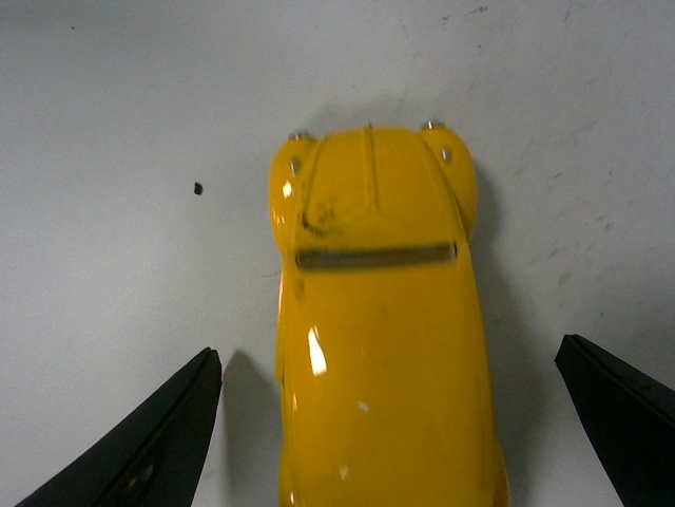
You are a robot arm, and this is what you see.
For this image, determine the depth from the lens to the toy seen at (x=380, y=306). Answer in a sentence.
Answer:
Its depth is about 8.2 centimeters.
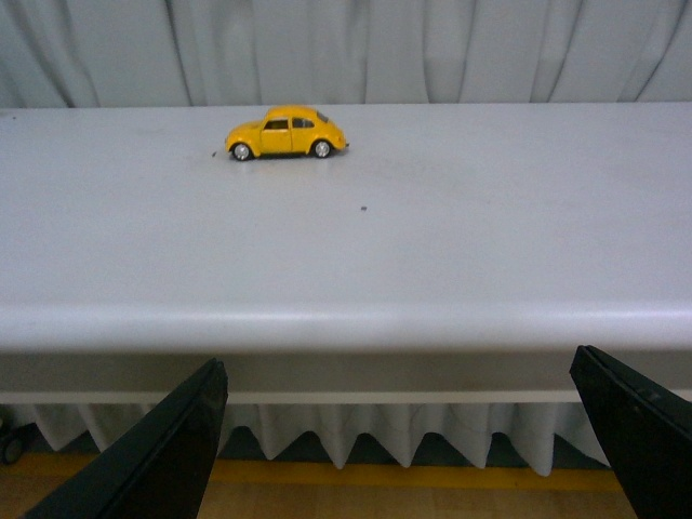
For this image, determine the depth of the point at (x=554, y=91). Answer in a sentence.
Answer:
Its depth is about 56.6 centimeters.
